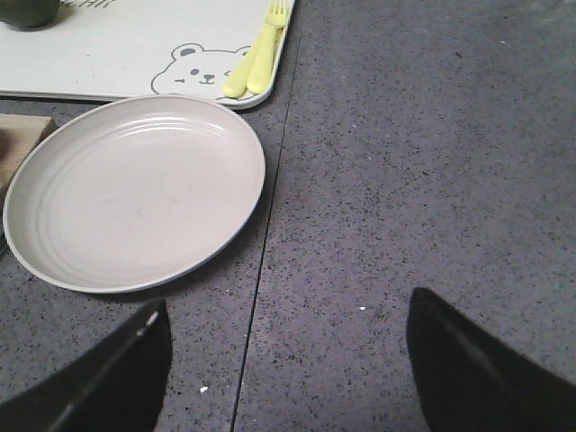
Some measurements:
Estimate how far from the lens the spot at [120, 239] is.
Roughly 13.4 in.
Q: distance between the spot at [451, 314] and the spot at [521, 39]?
It comes to 19.2 in.
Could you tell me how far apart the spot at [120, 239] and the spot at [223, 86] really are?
Around 7.5 in, point to point.
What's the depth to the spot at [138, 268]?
It's 12.6 in away.
